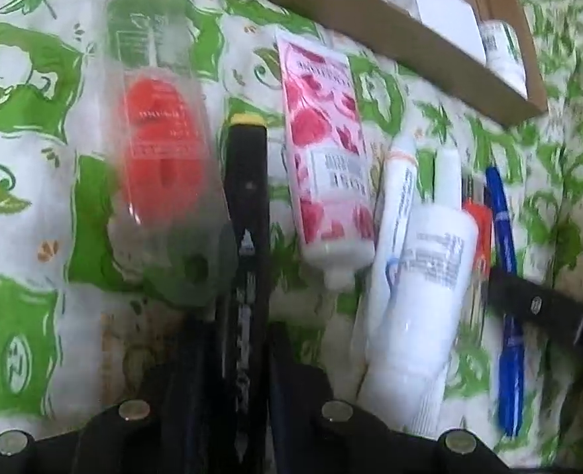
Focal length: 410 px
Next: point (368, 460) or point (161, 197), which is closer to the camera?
point (368, 460)
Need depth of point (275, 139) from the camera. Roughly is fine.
14 cm
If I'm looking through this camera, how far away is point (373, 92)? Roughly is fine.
17 cm
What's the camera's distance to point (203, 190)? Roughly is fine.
11 cm
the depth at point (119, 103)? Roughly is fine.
11 cm
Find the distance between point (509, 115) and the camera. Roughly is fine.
22 cm
